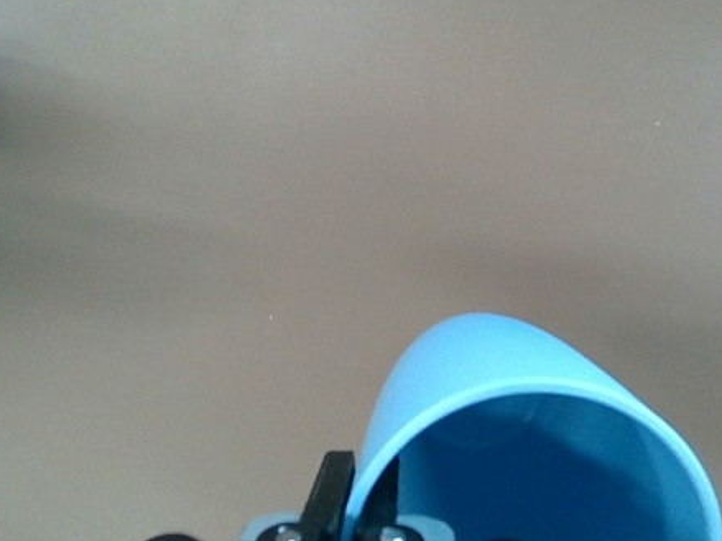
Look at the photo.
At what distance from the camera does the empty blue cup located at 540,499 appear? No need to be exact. 8 in
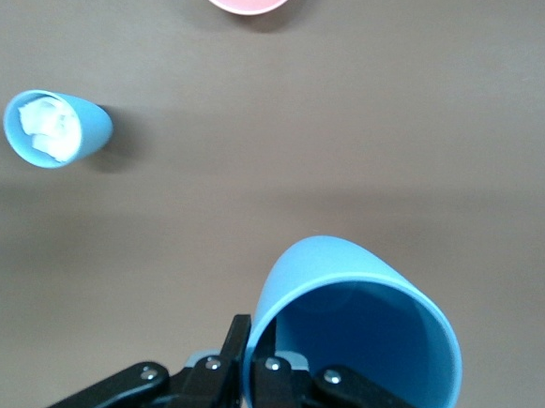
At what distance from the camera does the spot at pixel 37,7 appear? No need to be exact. 18 in
